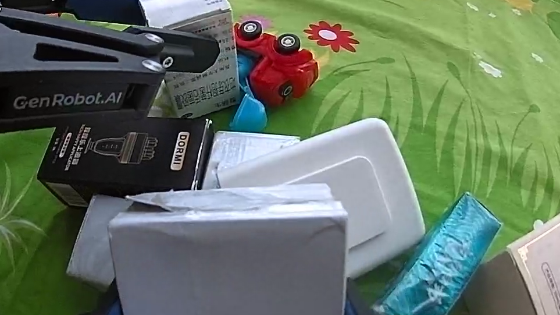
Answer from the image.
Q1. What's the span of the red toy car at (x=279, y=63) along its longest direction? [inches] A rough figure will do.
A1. 2 in

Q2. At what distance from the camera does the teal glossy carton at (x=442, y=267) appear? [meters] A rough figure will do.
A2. 0.12 m

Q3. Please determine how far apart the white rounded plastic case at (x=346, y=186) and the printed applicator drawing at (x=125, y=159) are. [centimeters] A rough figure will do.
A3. 10 cm

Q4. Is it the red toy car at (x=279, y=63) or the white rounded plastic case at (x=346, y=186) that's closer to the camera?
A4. the white rounded plastic case

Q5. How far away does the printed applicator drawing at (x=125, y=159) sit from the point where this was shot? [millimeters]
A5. 155 mm

